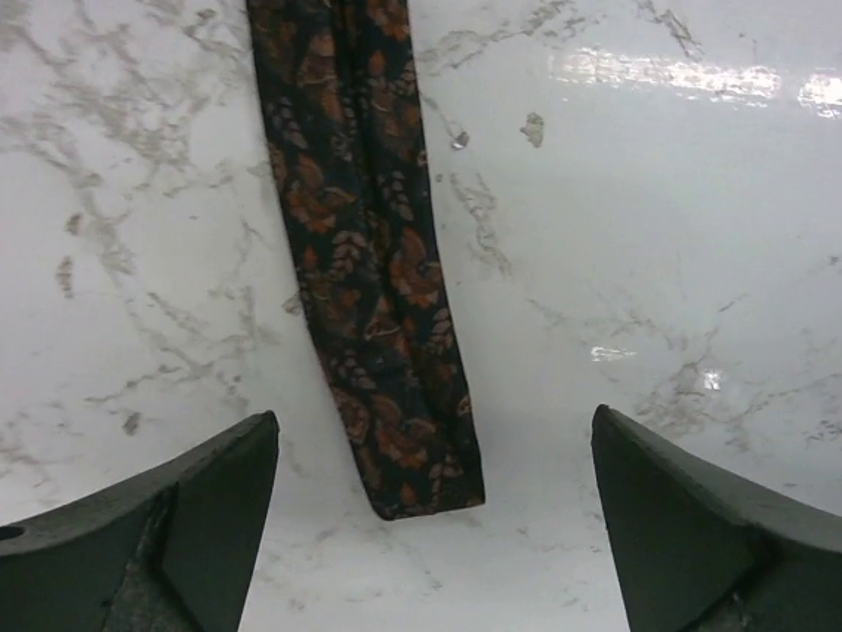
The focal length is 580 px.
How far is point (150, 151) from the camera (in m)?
0.210
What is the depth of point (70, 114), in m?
0.210
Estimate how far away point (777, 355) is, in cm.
20.2
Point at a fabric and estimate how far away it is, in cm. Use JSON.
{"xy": [336, 77], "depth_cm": 18.8}
